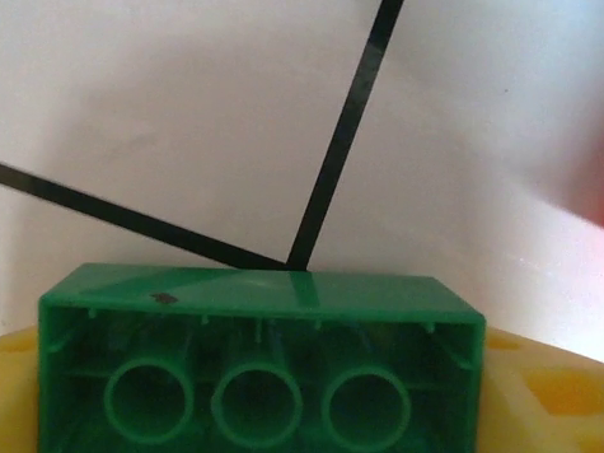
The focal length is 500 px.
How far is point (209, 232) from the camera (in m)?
0.094
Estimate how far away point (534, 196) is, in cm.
9.4
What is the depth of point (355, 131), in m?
0.093
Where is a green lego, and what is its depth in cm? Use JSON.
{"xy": [171, 364], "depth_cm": 6.6}
